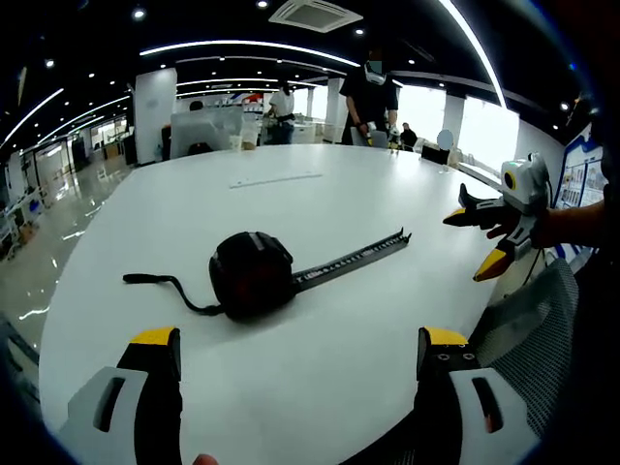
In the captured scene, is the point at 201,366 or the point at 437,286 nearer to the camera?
the point at 201,366

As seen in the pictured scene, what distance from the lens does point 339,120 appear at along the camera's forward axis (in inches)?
203.44

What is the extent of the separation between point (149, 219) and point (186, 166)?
0.475 m

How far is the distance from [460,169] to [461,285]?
2916 millimetres

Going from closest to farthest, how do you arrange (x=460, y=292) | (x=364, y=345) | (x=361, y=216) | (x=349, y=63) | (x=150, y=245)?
(x=364, y=345) < (x=460, y=292) < (x=150, y=245) < (x=361, y=216) < (x=349, y=63)

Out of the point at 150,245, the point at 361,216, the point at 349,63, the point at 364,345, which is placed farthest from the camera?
the point at 349,63

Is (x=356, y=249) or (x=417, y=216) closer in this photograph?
(x=356, y=249)

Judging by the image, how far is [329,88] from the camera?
5.061 m

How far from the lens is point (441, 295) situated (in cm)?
24.9

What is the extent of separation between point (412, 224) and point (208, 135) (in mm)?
1110

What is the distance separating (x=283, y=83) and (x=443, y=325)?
130.60 inches

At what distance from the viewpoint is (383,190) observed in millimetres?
604

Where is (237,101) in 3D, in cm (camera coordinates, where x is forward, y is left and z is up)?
(506.3, 210.8, 419.7)

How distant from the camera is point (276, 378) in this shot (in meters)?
0.158

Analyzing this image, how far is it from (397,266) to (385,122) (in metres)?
1.648

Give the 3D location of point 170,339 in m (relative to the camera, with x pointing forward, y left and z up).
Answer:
(0.076, 0.068, -0.051)

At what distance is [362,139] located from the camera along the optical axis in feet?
4.703

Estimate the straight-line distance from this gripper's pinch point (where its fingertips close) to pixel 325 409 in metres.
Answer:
0.098

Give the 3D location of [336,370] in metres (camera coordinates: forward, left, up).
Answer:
(0.168, -0.030, -0.131)

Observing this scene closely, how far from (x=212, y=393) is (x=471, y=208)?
404 mm

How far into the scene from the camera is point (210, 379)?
0.146 meters

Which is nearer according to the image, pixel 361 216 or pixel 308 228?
pixel 308 228

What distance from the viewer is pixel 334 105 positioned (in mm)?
5129

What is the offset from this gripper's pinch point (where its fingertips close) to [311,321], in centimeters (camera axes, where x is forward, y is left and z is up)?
(10.1, -0.2, -3.6)

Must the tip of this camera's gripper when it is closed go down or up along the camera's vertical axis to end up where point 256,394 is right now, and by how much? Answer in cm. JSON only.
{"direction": "down", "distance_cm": 8.5}

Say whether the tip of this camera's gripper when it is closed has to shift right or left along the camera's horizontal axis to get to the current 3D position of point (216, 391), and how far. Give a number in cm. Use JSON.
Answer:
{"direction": "left", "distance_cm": 8.7}

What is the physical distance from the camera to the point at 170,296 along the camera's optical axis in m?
0.213
